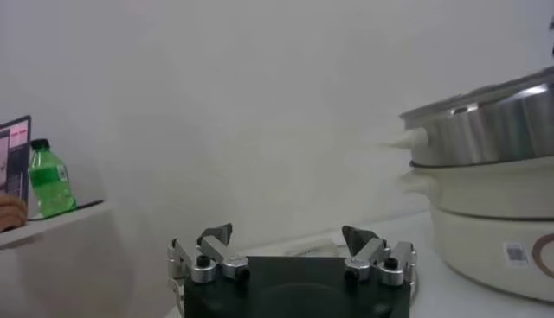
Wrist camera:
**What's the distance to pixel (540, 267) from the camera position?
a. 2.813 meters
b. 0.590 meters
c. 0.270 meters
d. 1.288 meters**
c

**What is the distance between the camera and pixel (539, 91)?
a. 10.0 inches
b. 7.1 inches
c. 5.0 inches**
a

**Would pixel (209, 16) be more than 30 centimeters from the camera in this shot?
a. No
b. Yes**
b

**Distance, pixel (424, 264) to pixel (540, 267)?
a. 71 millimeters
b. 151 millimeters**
b

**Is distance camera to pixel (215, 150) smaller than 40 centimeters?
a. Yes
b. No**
b

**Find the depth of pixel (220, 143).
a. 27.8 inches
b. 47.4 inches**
a

